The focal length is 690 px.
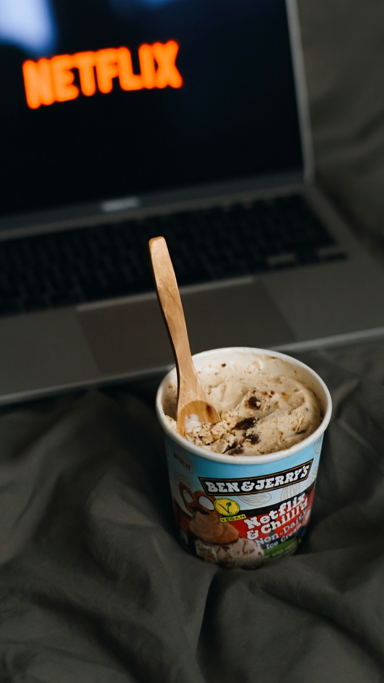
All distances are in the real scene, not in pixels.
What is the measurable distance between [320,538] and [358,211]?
52cm

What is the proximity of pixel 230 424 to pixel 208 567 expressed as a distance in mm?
122

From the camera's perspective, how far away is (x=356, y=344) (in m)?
0.76

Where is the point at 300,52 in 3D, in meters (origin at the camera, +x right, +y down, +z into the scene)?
(0.15, -0.39, 0.94)

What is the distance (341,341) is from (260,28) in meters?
0.45

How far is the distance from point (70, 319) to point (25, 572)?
12.3 inches

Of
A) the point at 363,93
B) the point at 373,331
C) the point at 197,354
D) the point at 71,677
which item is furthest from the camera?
the point at 363,93

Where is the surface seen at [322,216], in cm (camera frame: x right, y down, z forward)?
(18, -17, 94)

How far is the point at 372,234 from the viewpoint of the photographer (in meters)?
0.91

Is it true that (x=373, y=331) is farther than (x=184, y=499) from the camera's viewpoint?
Yes

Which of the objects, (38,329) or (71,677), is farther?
(38,329)

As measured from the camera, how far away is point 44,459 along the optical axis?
630mm

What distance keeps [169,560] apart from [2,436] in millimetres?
215

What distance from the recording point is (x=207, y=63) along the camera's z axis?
913 mm

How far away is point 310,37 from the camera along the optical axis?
109 centimetres

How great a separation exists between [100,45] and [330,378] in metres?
0.52

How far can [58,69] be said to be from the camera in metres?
0.88

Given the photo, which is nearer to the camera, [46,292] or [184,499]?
[184,499]

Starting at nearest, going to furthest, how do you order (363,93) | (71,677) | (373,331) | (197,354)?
(71,677)
(197,354)
(373,331)
(363,93)

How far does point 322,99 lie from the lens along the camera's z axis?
3.63 ft

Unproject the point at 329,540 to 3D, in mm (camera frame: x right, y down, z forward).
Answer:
(116, 167, 576)

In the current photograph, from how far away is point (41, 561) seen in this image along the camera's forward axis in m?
0.56

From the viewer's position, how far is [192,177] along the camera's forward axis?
0.97 meters
